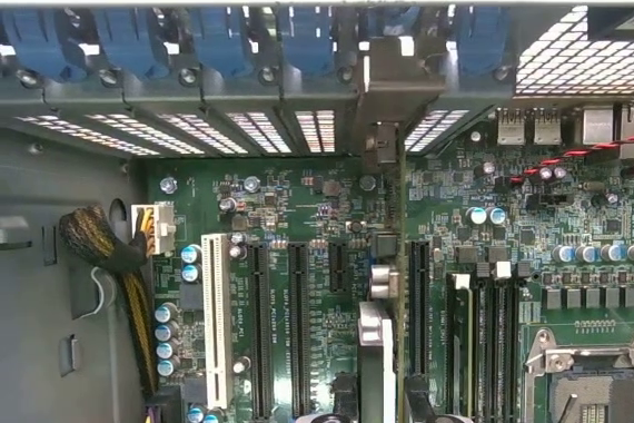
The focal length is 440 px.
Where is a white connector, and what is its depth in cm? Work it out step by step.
Pixel: (164, 220)
Opposite edges: (153, 204), (153, 254)
Size in pixels = 254 − 204 = 50 px
Real size ≈ 2.3 cm
Depth = focal length × real size / size in pixels = 440 × 2.3 / 50 = 20.2 cm
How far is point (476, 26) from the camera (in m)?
0.099
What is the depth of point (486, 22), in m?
0.098
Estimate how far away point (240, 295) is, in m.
0.224
